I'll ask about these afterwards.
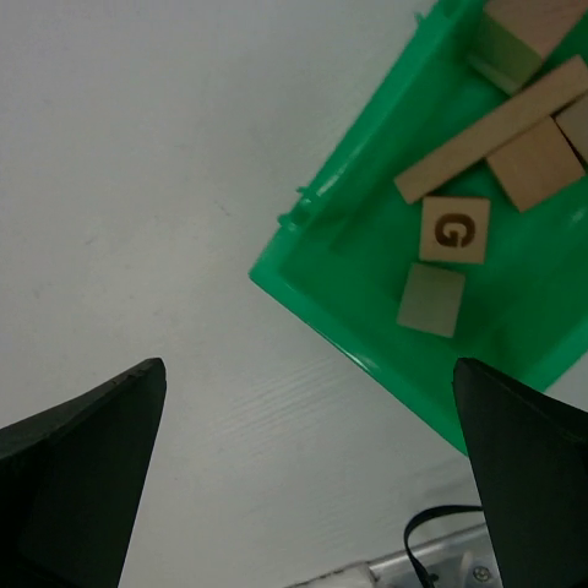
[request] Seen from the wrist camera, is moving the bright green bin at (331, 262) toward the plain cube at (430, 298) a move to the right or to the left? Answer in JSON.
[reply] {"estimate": "right"}
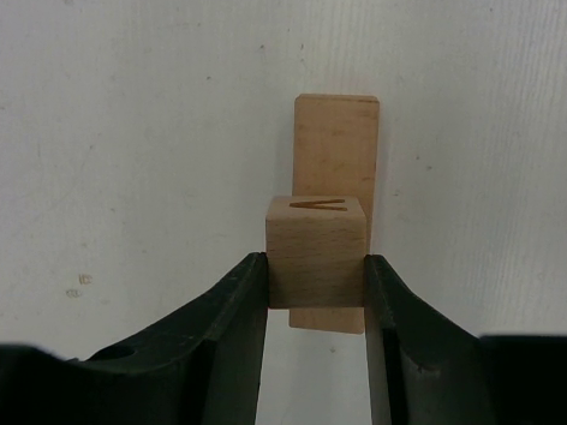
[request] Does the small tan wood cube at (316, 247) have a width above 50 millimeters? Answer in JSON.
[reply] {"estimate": false}
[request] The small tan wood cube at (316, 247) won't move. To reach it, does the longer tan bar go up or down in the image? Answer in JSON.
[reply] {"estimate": "down"}
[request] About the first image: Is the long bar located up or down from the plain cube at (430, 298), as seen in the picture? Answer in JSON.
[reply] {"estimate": "up"}
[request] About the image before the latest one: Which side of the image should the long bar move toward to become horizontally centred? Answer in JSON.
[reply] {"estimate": "left"}
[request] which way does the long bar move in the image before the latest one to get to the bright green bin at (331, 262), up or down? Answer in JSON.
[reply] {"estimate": "down"}
